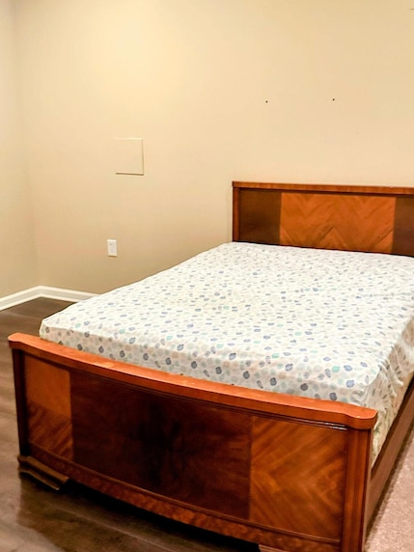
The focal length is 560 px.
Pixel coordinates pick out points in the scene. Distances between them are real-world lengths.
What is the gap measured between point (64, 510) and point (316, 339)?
101cm

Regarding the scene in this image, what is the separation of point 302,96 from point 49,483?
2.34 meters

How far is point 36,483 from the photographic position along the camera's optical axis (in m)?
2.01

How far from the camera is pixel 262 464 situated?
5.05ft

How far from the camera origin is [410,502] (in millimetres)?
1871

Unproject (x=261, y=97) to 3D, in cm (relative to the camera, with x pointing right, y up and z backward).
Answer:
(31, 102, -324)

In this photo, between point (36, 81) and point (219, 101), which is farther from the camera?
point (36, 81)

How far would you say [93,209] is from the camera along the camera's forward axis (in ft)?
13.1

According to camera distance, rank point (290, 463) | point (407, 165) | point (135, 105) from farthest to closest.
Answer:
point (135, 105), point (407, 165), point (290, 463)

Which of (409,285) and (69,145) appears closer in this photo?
(409,285)

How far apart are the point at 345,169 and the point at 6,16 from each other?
2.55 meters

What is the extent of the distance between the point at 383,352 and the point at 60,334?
1056 millimetres

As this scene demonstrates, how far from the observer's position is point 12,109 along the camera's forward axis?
3997 mm

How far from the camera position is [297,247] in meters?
3.20

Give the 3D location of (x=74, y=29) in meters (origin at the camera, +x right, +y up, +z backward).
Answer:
(-0.87, 1.62, -3.73)

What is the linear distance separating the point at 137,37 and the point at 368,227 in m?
1.85

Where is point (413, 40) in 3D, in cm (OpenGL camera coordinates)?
(103, 118, -282)

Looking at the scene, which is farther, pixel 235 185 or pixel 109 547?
pixel 235 185

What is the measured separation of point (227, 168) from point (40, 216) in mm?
1597

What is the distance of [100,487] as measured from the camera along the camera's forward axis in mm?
1828

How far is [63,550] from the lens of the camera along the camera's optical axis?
1675 mm

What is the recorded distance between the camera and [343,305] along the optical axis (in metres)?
2.07

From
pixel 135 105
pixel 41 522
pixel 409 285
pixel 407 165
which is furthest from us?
pixel 135 105
